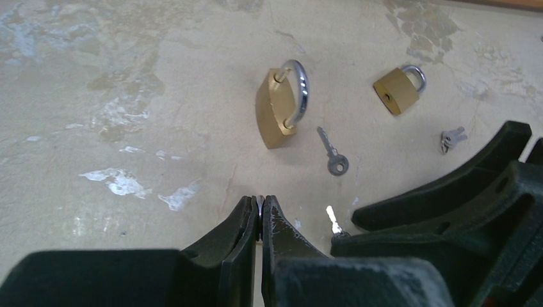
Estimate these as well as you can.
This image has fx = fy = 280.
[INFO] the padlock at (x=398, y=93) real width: 1.4 in
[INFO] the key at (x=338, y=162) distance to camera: 9.0 in
